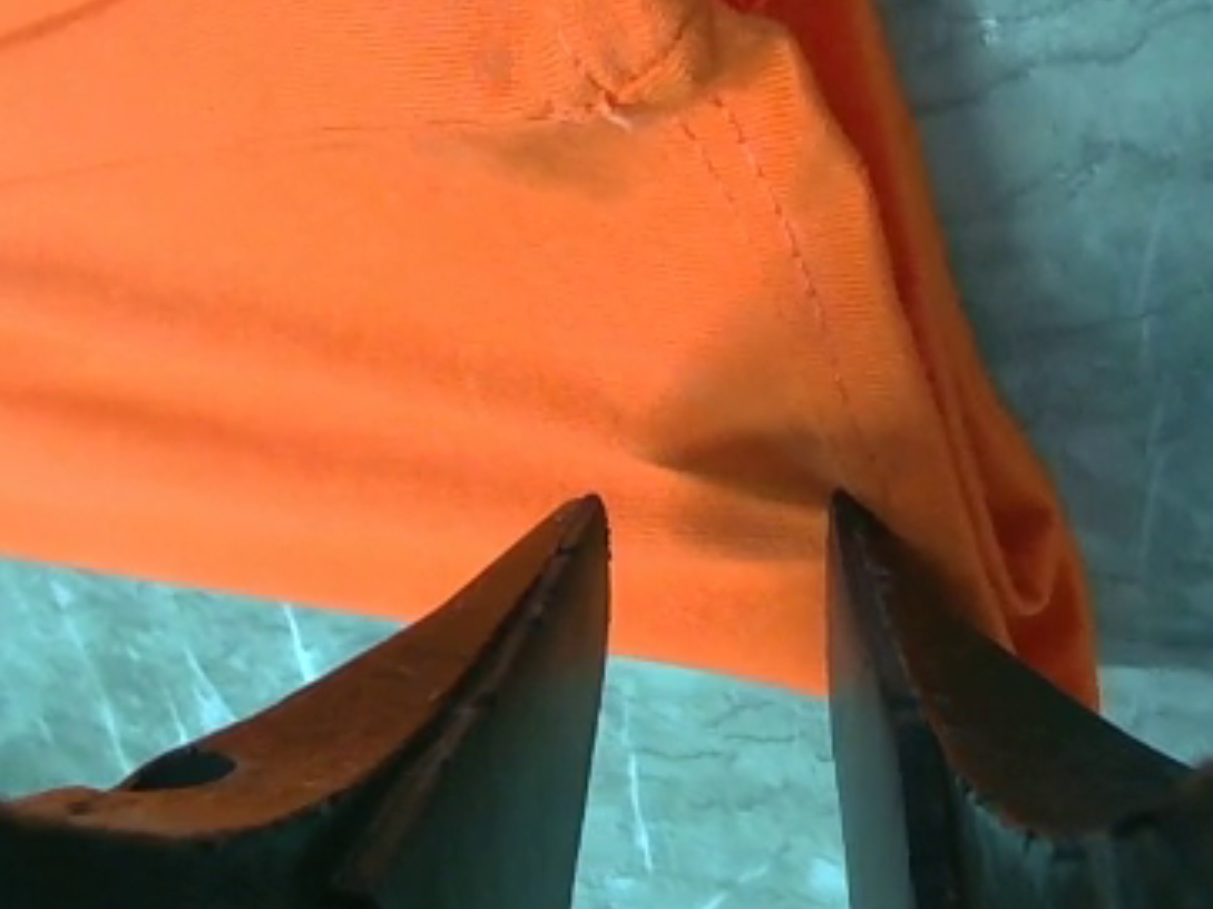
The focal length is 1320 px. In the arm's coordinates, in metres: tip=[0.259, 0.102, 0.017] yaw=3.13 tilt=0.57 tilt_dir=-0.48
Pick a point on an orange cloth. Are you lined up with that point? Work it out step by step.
Orange cloth: at (285, 115)
Where the gripper would land: (740, 501)
Gap right in the picture ≈ -0.057 m
Gap up in the picture ≈ 0.037 m
Picture right, in the arm's axes = (cos(yaw), sin(yaw)) = (cos(3.13), sin(3.13)) = (-1.000, 0.012)
Picture up, in the arm's axes = (-sin(yaw), cos(yaw)) = (-0.012, -1.000)
Move = gap right × picture right + gap up × picture up = -0.057 × (-1.000, 0.012) + 0.037 × (-0.012, -1.000) = (0.057, -0.038) m
Target = tip + move = (0.259, 0.102) + (0.057, -0.038) = (0.316, 0.064) m
Distance to move = √(0.057² + (-0.038)²) = 0.069 m
Lined up (within 0.02 m)? 0.069 ≥ 0.02, so no
